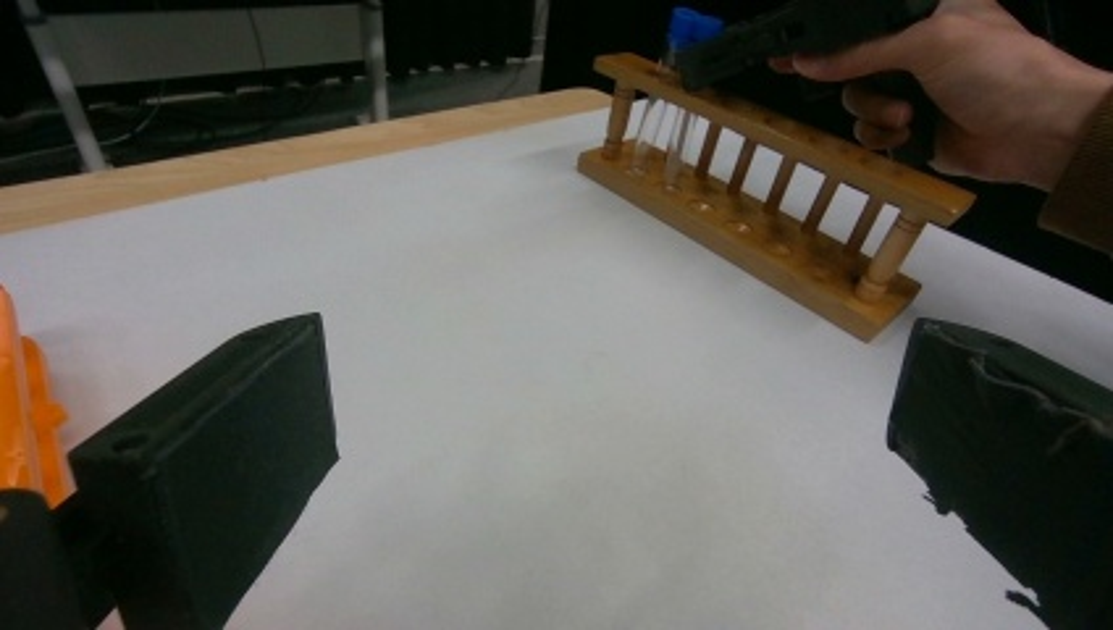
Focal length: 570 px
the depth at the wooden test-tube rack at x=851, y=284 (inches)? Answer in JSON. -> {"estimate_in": 13.4}
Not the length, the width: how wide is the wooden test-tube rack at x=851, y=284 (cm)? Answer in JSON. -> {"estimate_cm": 8.7}
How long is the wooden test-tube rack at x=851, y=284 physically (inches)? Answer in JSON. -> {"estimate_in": 8.4}
